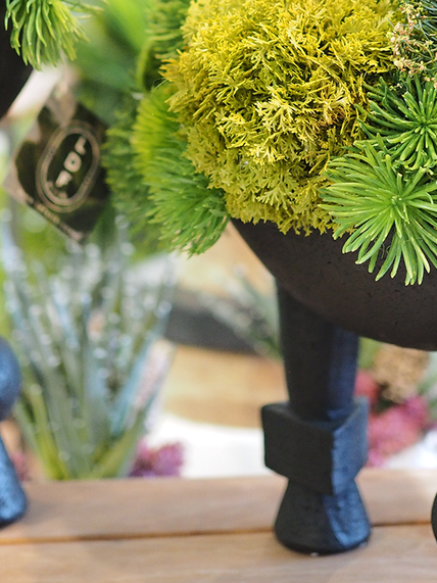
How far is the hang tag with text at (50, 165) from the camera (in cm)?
111.2
